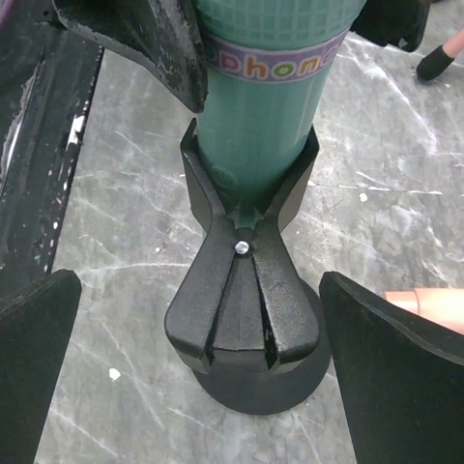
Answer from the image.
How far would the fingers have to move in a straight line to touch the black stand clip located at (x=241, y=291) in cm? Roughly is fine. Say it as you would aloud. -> Four centimetres
